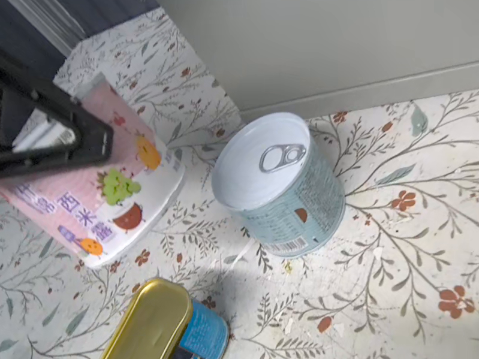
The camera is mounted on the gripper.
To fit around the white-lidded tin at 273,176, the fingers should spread 67 mm.
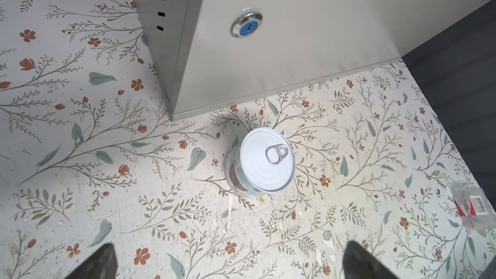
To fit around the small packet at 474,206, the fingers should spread 58 mm.
